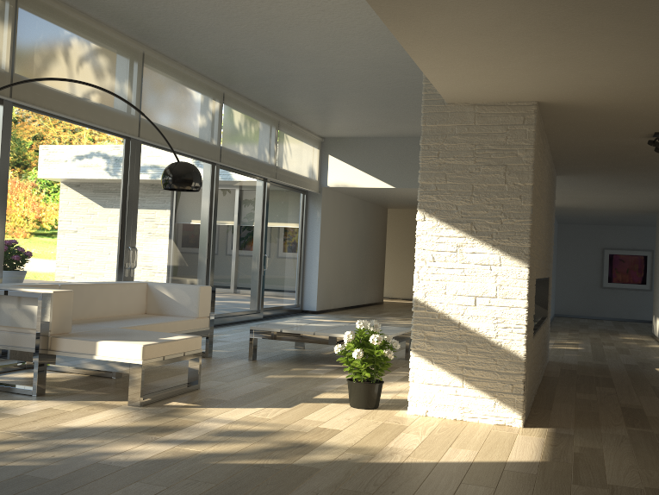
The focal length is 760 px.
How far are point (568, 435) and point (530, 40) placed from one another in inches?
90.6

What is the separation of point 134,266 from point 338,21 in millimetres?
3188

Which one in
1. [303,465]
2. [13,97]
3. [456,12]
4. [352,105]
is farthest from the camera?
[352,105]

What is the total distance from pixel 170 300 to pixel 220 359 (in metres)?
0.69

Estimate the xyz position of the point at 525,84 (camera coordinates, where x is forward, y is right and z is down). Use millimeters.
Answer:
(4220, 1074, -894)

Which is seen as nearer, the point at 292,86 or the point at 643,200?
the point at 292,86

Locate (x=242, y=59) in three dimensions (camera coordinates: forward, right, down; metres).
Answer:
(8.21, -0.94, -2.03)

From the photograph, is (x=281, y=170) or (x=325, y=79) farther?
(x=281, y=170)

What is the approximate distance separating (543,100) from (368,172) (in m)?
8.38

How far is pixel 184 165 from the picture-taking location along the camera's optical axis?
5162mm

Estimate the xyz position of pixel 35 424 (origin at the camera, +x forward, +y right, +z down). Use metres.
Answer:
(3.95, -1.54, 0.93)

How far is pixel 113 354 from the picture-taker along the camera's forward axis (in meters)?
4.62

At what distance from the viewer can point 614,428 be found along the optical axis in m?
4.77

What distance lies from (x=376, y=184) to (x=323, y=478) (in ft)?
32.3

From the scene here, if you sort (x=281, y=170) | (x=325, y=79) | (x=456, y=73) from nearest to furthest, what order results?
1. (x=456, y=73)
2. (x=325, y=79)
3. (x=281, y=170)

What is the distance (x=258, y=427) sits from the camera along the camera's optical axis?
165 inches

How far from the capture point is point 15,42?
6000 mm

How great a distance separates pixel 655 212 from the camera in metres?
12.3

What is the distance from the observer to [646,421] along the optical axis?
5055 millimetres

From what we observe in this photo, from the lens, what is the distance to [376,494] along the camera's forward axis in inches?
123

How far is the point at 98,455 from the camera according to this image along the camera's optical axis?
11.3ft

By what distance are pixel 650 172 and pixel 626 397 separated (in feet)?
8.71

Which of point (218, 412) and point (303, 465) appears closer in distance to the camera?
point (303, 465)
